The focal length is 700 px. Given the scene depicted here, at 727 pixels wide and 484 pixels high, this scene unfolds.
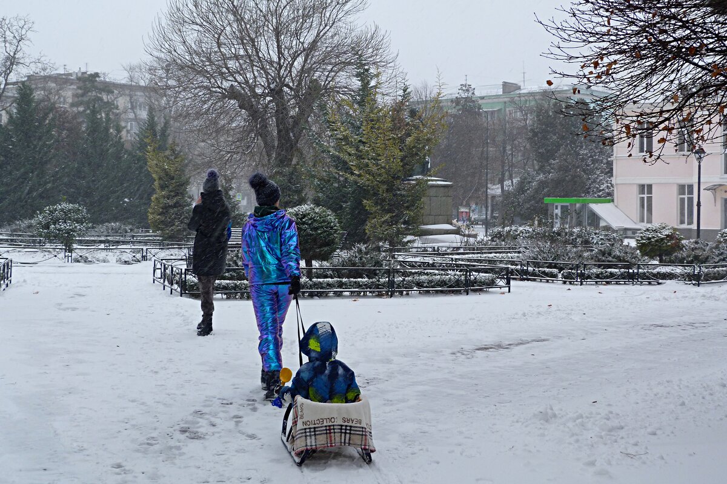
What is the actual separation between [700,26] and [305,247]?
10.9 meters

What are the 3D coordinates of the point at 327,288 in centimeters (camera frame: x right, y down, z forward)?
(-73, 95, 1423)

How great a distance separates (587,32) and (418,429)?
428 centimetres

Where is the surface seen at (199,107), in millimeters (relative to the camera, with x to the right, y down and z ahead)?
(-6477, -5285, 27703)

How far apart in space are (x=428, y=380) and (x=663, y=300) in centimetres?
929

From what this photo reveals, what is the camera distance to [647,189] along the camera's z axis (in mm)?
45188

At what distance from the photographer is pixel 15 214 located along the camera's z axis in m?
38.6

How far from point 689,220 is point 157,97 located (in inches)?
1356

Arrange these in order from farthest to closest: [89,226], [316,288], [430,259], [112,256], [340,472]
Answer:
[89,226]
[112,256]
[430,259]
[316,288]
[340,472]

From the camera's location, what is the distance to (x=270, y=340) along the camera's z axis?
6332mm

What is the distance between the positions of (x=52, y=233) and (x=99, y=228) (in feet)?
48.0

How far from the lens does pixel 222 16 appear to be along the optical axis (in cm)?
2784

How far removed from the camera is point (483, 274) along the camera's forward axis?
16.0 metres

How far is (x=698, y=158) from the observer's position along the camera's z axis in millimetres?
22984

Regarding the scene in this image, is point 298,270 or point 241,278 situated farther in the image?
point 241,278

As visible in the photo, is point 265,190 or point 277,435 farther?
point 265,190

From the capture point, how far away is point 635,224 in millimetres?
44469

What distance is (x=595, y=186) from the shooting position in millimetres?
53719

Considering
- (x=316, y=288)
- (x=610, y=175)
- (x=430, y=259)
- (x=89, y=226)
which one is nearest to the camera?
(x=316, y=288)

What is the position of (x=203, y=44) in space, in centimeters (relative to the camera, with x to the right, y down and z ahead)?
(-634, -782, 2781)

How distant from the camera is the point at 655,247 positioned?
23688 millimetres

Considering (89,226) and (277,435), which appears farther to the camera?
(89,226)

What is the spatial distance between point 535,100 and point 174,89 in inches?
1396
